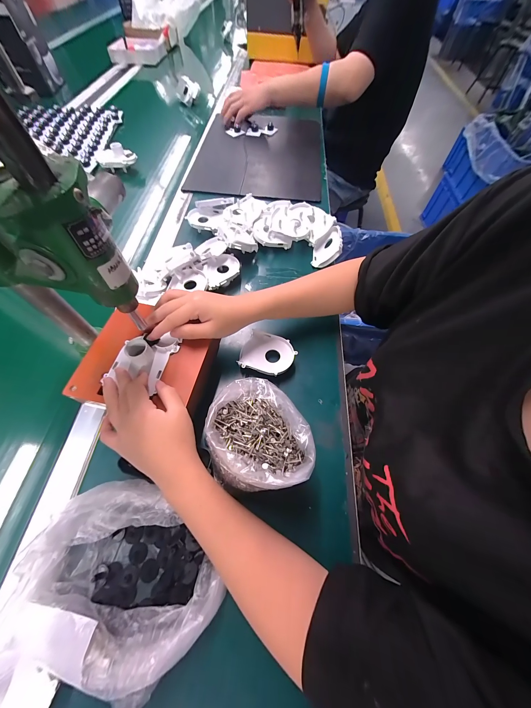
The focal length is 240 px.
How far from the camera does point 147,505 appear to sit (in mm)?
262

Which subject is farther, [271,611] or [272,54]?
[272,54]

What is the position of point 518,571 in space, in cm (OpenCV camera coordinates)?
(14.5, 12.4, 13.9)

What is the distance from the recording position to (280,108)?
0.789 meters

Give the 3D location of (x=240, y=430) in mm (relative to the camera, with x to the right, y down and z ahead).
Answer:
(-27, 83, 264)

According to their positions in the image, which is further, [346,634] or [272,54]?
[272,54]

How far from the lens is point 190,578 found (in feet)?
0.854

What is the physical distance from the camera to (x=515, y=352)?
0.567 ft

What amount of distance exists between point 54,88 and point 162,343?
1212 mm

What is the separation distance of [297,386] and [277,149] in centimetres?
82.4

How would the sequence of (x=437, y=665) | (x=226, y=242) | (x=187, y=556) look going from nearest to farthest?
1. (x=437, y=665)
2. (x=187, y=556)
3. (x=226, y=242)

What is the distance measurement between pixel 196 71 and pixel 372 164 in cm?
110.5

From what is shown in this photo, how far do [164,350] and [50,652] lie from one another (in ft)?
0.955

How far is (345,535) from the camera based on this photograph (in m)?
0.285

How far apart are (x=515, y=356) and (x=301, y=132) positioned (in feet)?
3.234

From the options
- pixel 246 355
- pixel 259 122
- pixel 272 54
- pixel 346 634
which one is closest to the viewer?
pixel 346 634

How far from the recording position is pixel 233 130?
0.747 metres

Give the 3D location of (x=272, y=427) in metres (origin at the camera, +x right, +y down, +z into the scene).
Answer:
(0.008, 0.079, 0.261)

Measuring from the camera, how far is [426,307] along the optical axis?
243 mm

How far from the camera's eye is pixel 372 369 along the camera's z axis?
264 mm

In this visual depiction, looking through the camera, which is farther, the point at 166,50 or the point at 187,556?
the point at 166,50

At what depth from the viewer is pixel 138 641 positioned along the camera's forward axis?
222 mm

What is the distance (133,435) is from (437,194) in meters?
1.857
